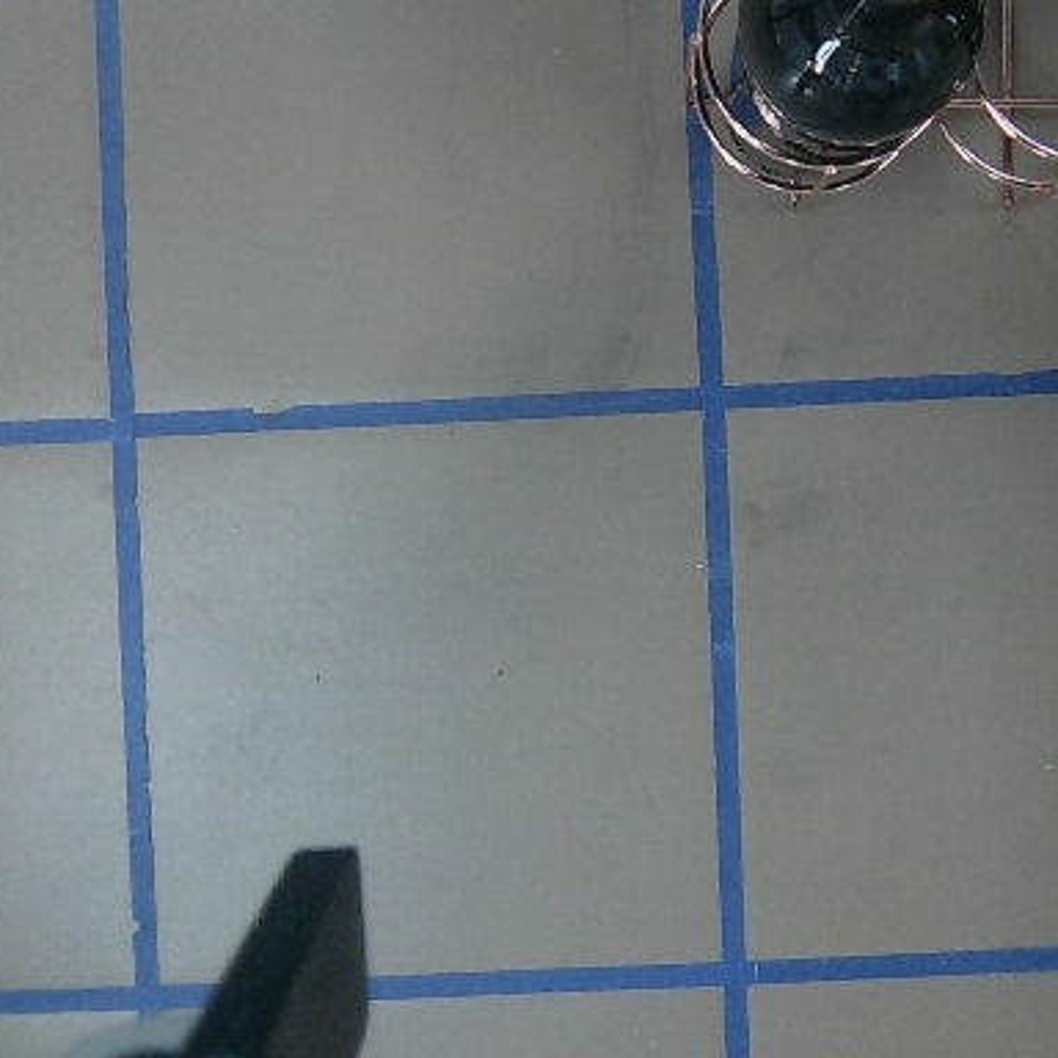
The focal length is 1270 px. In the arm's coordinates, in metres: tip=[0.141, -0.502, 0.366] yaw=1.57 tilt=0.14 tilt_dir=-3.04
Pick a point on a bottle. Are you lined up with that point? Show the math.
Bottle: pixel (858, 39)
Going straight down, the gripper lands at: (695, 578)
Gap right in the picture ≈ 0.044 m
Gap up in the picture ≈ 0.161 m
Picture right, in the arm's axes = (cos(yaw), sin(yaw)) = (cos(1.57), sin(1.57)) = (0.001, 1.000)
Picture up, in the arm's axes = (-sin(yaw), cos(yaw)) = (-1.000, 0.001)
Move = gap right × picture right + gap up × picture up = 0.044 × (0.001, 1.000) + 0.161 × (-1.000, 0.001) = (-0.161, 0.044) m
Goal = tip + move = (0.141, -0.502) + (-0.161, 0.044) = (-0.020, -0.458) m
Distance to move = √((-0.161)² + 0.044²) = 0.167 m
Lined up (within 0.02 m)? 0.167 ≥ 0.02, so no
